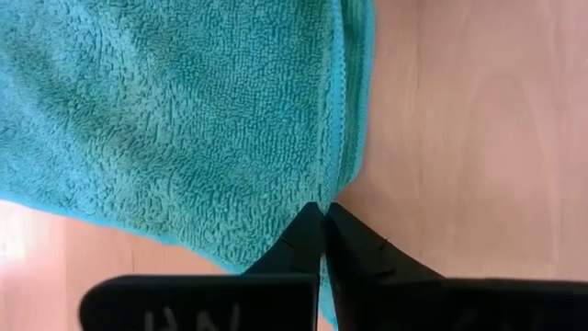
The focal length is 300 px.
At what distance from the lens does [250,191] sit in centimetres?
13.2

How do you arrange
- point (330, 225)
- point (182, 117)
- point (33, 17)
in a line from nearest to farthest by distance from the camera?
point (330, 225), point (182, 117), point (33, 17)

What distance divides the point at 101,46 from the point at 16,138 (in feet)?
0.242

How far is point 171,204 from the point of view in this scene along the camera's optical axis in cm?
14.2

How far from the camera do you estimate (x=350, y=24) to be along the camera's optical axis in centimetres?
12.4

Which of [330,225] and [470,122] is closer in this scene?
[330,225]

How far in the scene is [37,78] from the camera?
16.1 cm

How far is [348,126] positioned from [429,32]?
1.90 inches

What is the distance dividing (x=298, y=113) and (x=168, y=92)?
66 millimetres

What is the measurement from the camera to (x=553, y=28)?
10.6 cm

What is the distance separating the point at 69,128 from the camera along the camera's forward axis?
0.155 m

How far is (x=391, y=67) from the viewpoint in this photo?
0.121m

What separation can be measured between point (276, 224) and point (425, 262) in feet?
0.207

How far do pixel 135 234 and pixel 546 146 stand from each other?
0.184 m

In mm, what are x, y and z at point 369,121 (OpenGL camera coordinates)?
(30, 19, -124)

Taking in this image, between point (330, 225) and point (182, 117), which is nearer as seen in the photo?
point (330, 225)

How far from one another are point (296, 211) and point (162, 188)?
0.067m

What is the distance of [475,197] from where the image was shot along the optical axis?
114 mm

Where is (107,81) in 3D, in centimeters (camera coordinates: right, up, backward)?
(-9.8, 4.5, -15.3)

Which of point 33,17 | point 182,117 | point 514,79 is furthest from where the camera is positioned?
point 33,17

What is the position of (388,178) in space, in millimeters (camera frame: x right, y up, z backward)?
(38, -4, -122)

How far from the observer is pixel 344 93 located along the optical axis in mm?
120

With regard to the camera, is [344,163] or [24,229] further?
[24,229]
